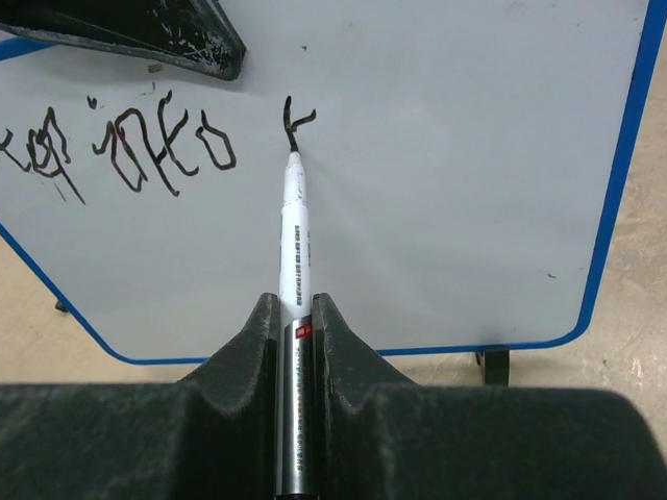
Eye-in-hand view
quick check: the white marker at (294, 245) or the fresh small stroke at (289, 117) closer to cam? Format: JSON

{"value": "white marker"}

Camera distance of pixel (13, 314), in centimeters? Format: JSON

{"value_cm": 38.3}

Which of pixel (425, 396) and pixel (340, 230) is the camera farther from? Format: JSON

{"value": "pixel (340, 230)"}

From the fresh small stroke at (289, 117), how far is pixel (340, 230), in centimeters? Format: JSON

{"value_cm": 5.8}

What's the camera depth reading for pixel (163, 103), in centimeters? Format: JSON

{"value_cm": 17.4}

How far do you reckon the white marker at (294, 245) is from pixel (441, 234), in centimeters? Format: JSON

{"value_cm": 8.2}

